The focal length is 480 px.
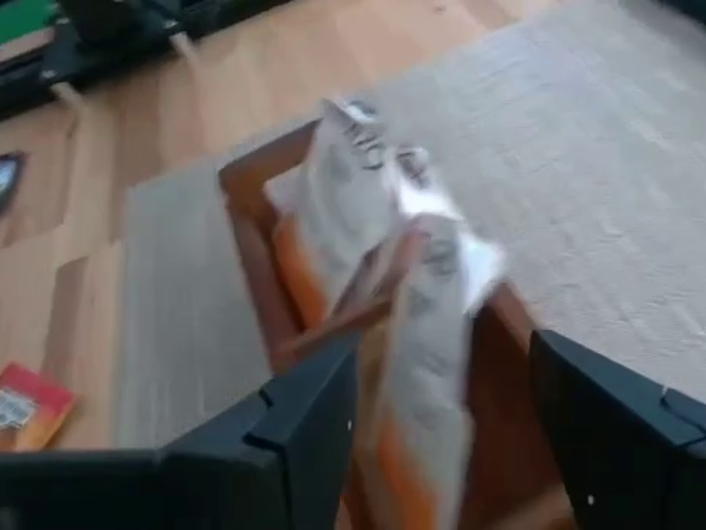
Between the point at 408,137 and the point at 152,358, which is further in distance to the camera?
the point at 408,137

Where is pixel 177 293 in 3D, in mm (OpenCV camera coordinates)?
(-90, 15, 260)

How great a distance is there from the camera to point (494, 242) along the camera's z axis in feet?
0.71

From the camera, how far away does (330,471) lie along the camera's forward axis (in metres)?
0.08

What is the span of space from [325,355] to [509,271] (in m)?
0.14

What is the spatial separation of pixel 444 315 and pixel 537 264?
0.309 ft

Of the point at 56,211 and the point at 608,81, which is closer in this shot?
the point at 608,81

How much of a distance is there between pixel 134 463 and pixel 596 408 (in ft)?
0.22

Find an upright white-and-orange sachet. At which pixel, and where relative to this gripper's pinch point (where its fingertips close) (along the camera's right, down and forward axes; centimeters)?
[421,331], offset (-0.4, -0.1, 2.2)

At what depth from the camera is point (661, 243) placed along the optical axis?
0.19 metres

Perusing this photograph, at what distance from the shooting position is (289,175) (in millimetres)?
204

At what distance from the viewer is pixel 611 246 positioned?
0.20 m

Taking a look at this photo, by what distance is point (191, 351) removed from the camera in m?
0.23

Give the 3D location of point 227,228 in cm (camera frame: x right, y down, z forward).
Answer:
(-6.9, -2.0, 27.8)

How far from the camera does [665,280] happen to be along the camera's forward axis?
0.587 ft

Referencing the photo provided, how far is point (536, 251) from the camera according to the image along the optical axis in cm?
20.6

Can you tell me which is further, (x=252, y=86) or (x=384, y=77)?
(x=252, y=86)

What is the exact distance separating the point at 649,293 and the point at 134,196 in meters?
0.30
